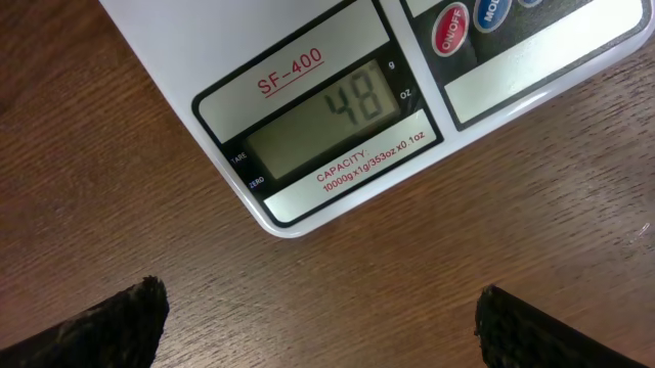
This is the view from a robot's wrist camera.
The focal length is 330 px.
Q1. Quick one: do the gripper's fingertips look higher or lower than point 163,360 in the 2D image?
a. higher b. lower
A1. a. higher

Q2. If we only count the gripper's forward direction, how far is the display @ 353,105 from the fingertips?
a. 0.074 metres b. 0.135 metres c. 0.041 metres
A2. c. 0.041 metres

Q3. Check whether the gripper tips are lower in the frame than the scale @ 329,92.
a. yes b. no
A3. a. yes

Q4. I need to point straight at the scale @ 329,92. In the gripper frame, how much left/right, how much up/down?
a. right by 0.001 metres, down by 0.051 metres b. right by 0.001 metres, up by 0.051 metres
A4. b. right by 0.001 metres, up by 0.051 metres

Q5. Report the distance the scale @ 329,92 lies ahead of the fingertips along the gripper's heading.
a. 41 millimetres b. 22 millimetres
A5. a. 41 millimetres

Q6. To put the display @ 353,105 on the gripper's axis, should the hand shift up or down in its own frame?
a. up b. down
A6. a. up

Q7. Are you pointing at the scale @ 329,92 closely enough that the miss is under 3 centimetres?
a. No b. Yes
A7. a. No

